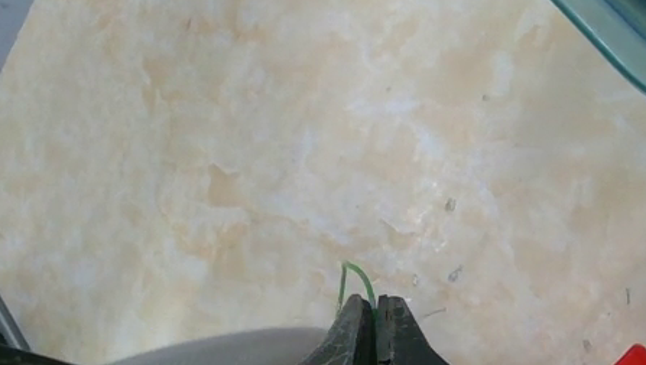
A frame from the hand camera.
Measured from the camera, the point at 68,146 is 57.4cm away.
The distance from the camera to the point at 48,136 comes out to 59.4cm.
Looking at the point at 285,84 and the point at 609,110, what sits nearer the lens is the point at 609,110.
The distance from the camera to the point at 422,170 comes out to 35.9cm.
